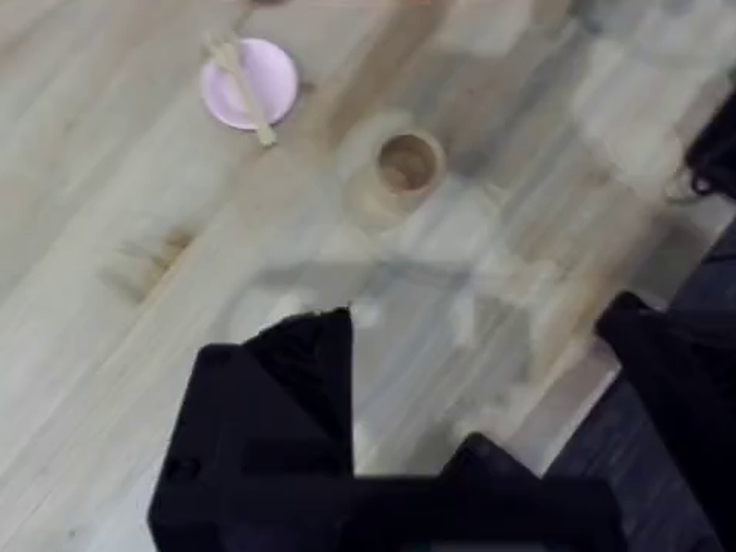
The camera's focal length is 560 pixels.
Query: please estimate depth for the spot at column 319, row 140
I need it in cm. Answer in a sentence.
Result: The image puts the spot at column 319, row 140 at a depth of 48.3 cm.
Query: Let me know the depth of the spot at column 307, row 51. I need it in cm. Answer in a sentence.
Result: The spot at column 307, row 51 appears at a camera distance of 48.9 cm.
Query: How far back from the lens is the spot at column 396, row 350 in cm? Answer in a sentence.
Result: The spot at column 396, row 350 sits 47.4 cm from the camera.
Query: The spot at column 531, row 428 — depth in cm? Answer in a sentence.
Result: The image puts the spot at column 531, row 428 at a depth of 47.7 cm.
Query: how far away is the spot at column 473, row 210 from the camera in this shot
I need it in cm. Answer in a sentence.
Result: The estimated depth of the spot at column 473, row 210 from the camera is 48.7 cm.
Query: the depth at the spot at column 522, row 302 in cm? Answer in a sentence.
Result: The spot at column 522, row 302 appears at a camera distance of 48.4 cm.
Query: please estimate depth for the spot at column 193, row 226
I need it in cm. Answer in a sentence.
Result: From the viewpoint of this photo, the spot at column 193, row 226 is 47.1 cm away.
